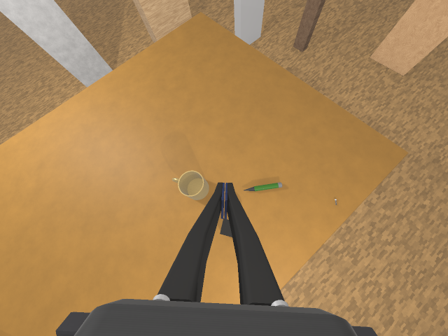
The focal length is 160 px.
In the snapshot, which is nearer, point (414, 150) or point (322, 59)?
point (414, 150)

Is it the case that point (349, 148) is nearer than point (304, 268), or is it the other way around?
point (349, 148)

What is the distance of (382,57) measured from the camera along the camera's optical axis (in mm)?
1421

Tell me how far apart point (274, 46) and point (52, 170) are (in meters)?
2.014

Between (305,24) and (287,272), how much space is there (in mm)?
1886

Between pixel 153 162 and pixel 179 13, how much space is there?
1.911 meters

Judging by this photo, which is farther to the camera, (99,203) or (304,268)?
(304,268)

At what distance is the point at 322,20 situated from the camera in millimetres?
1704

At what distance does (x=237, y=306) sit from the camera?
0.043 m

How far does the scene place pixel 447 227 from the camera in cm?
103.1

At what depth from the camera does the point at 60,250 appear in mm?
542

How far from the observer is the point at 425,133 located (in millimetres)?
1232

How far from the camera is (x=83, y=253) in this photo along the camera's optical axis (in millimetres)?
533

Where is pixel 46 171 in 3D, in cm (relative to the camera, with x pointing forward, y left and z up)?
(64.5, 71.0, -1.3)

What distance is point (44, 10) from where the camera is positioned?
1164 millimetres

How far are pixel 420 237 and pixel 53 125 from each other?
6.971 feet

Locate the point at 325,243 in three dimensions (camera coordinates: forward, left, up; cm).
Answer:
(106.6, -67.1, -49.6)
